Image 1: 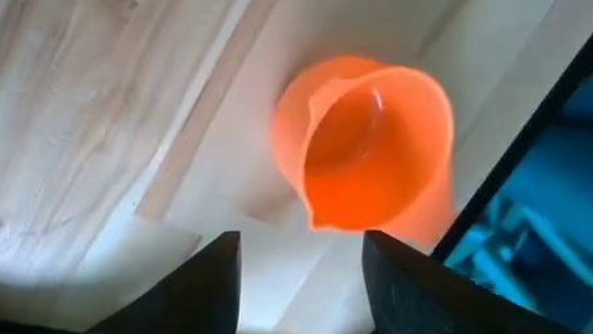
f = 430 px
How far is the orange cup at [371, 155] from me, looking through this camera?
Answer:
25.4 centimeters
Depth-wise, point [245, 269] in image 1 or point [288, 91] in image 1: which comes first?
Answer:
Point [288, 91] in image 1
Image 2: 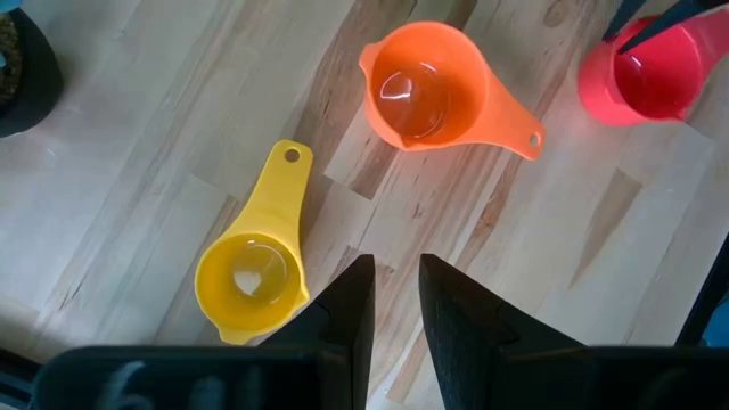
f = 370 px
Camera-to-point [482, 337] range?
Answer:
6.2 centimeters
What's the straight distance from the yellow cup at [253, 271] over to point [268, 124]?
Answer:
11.4 centimeters
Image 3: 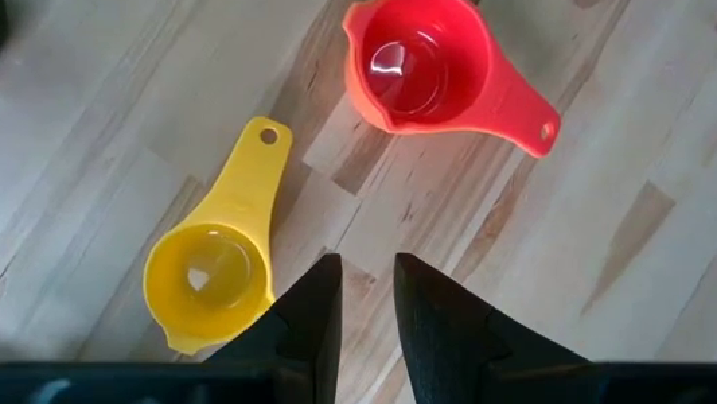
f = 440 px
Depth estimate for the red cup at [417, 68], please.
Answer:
28.4 centimeters
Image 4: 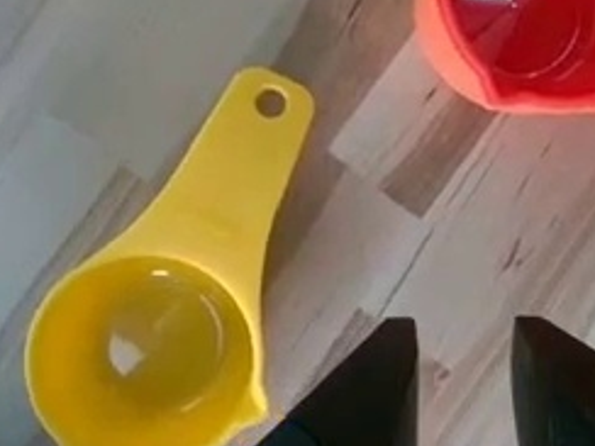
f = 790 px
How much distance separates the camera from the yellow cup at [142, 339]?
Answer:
29.0 centimeters
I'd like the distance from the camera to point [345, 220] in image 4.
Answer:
29.6 centimeters
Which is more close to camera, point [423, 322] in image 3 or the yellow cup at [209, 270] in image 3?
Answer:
Point [423, 322] in image 3
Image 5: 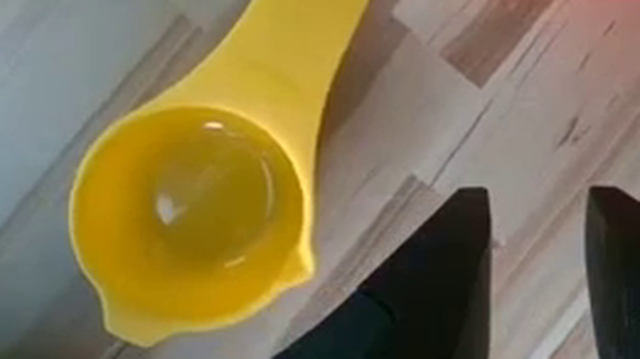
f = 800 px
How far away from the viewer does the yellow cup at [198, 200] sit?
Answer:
29.4 centimeters
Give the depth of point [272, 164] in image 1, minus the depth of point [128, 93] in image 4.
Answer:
-4.5 centimeters
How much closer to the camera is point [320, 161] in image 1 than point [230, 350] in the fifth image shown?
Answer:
5.6 centimeters
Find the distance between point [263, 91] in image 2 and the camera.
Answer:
28.5 centimeters
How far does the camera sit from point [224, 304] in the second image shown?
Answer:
25.9 centimeters
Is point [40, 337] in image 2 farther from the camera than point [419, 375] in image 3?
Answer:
Yes
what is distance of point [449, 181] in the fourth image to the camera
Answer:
29.6 centimeters
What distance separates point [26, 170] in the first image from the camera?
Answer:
19.1 centimeters
